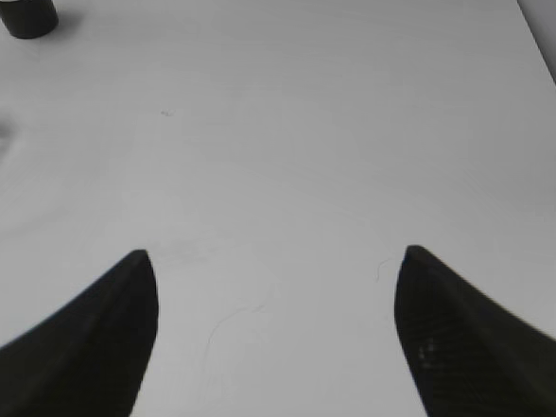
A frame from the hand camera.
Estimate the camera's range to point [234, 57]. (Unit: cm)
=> Maybe 51.2 cm.
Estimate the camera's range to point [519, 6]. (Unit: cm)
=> Maybe 58.9 cm.
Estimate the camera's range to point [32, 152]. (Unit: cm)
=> Maybe 43.6 cm.
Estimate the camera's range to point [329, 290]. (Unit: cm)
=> Maybe 35.4 cm.
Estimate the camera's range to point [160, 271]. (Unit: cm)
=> Maybe 36.4 cm.
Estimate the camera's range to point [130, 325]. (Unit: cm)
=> Maybe 10.2 cm.
